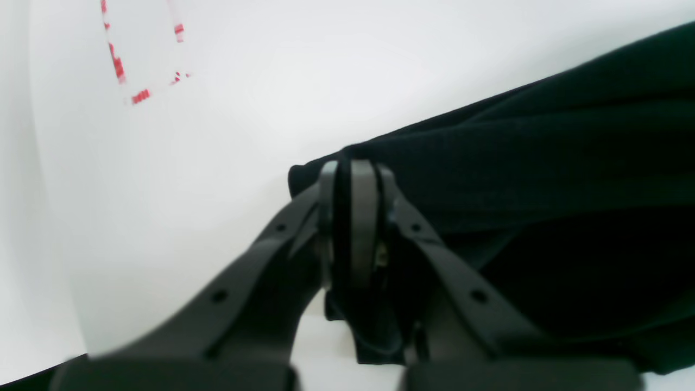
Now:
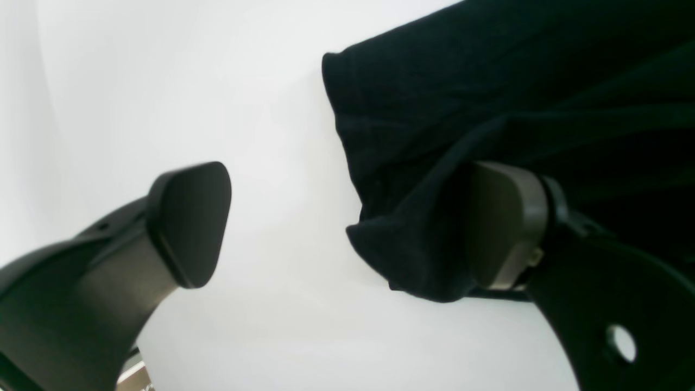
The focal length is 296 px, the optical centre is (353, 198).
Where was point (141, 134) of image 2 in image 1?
[124, 222]
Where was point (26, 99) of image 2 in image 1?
[19, 179]
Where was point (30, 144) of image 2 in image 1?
[16, 219]
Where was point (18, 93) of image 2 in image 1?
[12, 174]
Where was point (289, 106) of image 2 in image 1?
[252, 213]
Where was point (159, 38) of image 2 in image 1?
[148, 147]
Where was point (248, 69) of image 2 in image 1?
[220, 180]
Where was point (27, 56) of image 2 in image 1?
[27, 144]
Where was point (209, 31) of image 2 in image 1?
[190, 147]
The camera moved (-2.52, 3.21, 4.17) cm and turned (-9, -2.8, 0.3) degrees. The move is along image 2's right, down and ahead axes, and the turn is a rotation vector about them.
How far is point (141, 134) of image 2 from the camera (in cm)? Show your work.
Match in image 1: (124, 222)
Lens distortion: small
With the camera's turn undone = (124, 222) rotated by (9, 2.8, -0.3) degrees = (146, 176)
Parallax in y = 176 - 134 = 42 px
Pixels from centre = 176 - 198 = -22 px
Depth = (focal length × move down - pixels from centre × move ahead) / parallax = (296 × 3.21 - (-22) × 4.17) / 42 = (950.16 - (-91.74)) / 42 = 1041.9 / 42 = 24.8 cm
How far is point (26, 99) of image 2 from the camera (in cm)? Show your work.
Match in image 1: (19, 179)
Lens distortion: too large to triangulate
Depth by eye ≈ 30.4 cm
